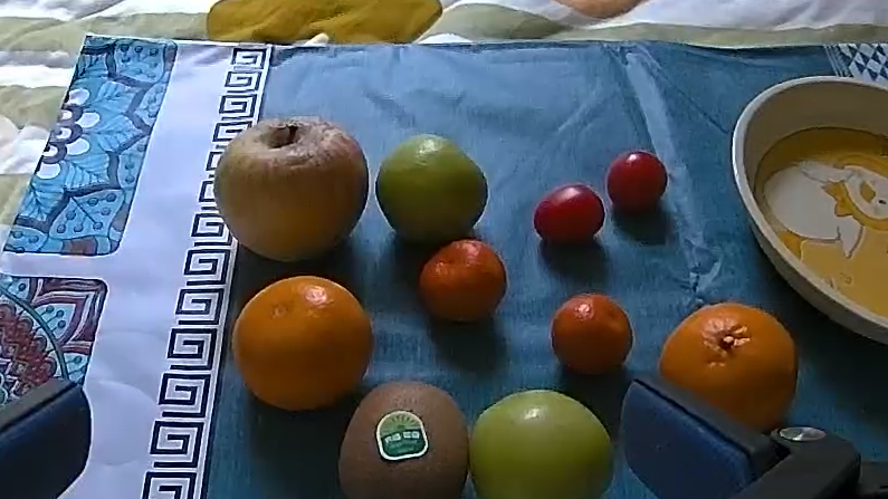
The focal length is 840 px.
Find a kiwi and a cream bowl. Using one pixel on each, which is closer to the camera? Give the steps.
Kiwi: pixel (404, 453), depth ≈ 29.9 cm
Cream bowl: pixel (795, 105), depth ≈ 45.2 cm
Comparison: 29.9 < 45.2
Closer: kiwi
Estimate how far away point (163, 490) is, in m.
0.33
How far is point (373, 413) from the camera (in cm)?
31.6
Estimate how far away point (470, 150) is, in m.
0.47
